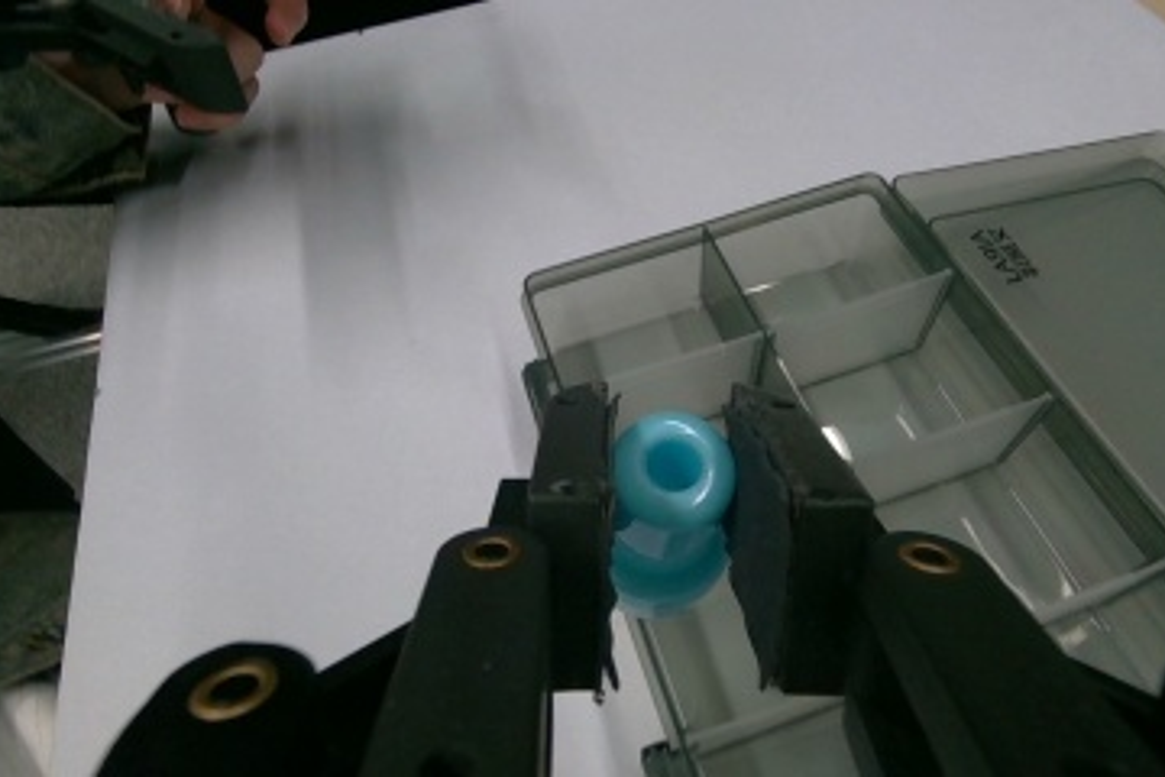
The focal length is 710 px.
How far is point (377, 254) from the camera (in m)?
0.302
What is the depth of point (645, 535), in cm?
9.1
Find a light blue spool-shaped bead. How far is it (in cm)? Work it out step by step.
Pixel: (671, 454)
Opposite edges: (670, 614), (676, 413)
Size in the image = sqrt((676 - 670)^2 + (614 - 413)^2) = 201 px
Actual size ≈ 2.8 cm
Depth = focal length * actual size / size in the image = 710 * 2.8 / 201 = 9.9 cm
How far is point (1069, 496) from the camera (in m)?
0.215
